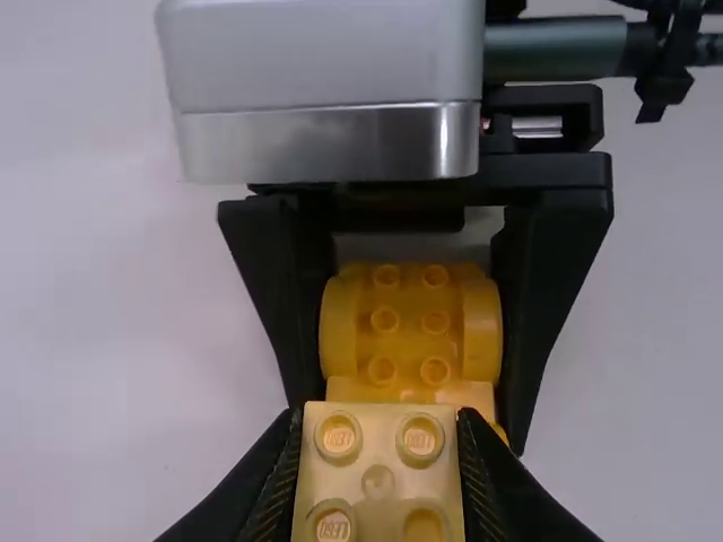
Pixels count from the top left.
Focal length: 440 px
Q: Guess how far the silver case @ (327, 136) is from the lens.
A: Somewhere near 60 mm.
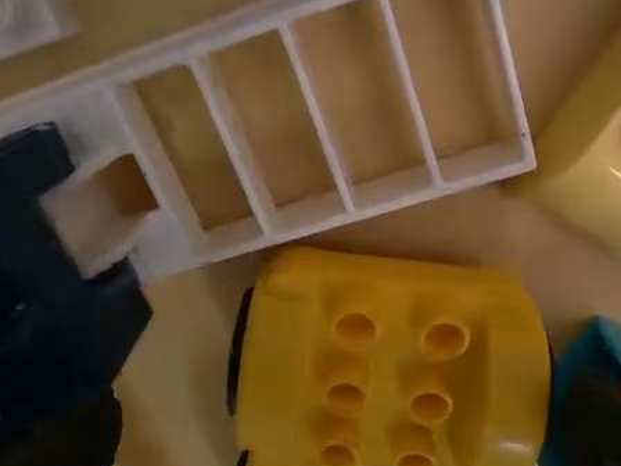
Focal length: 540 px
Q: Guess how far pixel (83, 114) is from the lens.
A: Somewhere near 95 mm.
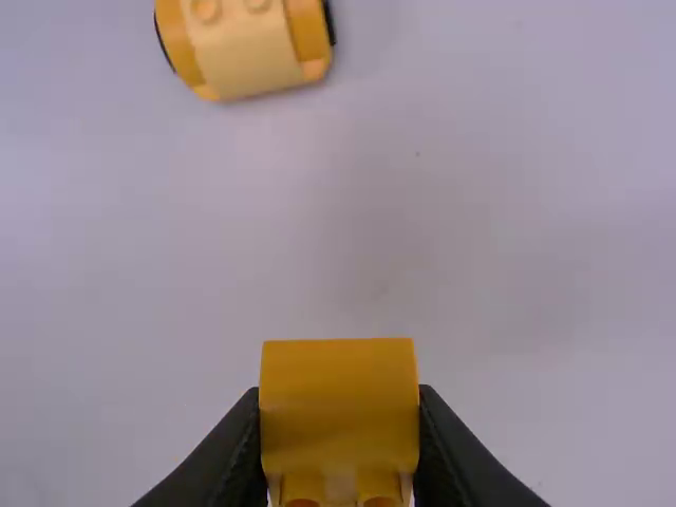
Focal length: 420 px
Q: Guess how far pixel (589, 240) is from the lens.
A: Somewhere near 180 mm.
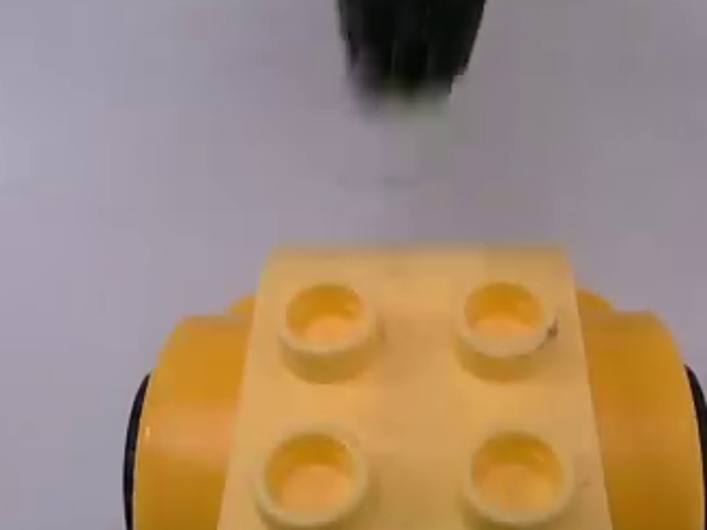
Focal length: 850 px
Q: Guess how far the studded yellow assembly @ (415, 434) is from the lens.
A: Somewhere near 70 mm.
